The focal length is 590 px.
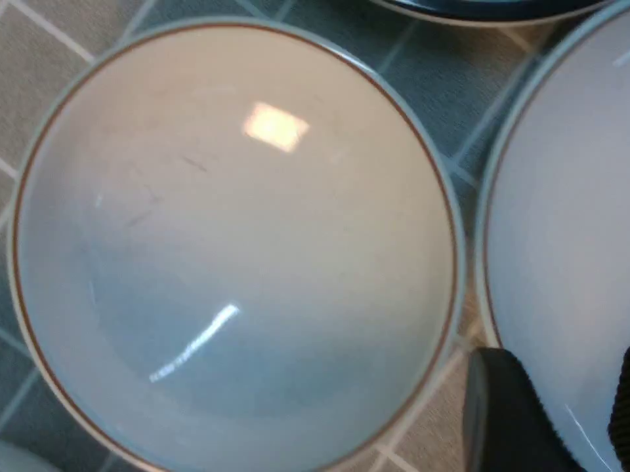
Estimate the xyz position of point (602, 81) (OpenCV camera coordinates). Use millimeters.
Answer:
(88, -47, 180)

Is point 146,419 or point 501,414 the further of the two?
point 146,419

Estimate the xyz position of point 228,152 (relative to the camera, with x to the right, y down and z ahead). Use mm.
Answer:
(-29, -28, 199)

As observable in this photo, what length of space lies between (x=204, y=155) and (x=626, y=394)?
0.472ft

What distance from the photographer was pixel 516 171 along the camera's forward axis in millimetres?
183

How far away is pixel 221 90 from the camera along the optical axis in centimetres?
19.2

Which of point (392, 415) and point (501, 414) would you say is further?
point (392, 415)

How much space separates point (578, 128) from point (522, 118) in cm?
1.7

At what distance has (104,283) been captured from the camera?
0.201 meters

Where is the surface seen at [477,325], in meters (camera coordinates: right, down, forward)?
(0.055, 0.030, 0.199)

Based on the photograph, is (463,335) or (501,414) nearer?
(501,414)

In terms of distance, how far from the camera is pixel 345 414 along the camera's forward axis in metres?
0.200

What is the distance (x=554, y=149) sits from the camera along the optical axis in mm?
181

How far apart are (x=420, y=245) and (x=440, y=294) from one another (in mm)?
18

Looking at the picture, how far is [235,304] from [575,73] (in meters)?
0.131

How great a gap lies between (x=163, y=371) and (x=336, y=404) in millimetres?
59

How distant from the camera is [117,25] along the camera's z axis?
200mm

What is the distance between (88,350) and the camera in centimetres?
19.7

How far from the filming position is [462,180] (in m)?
0.197

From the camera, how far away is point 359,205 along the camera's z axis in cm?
19.9

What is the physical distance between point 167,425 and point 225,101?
0.109m
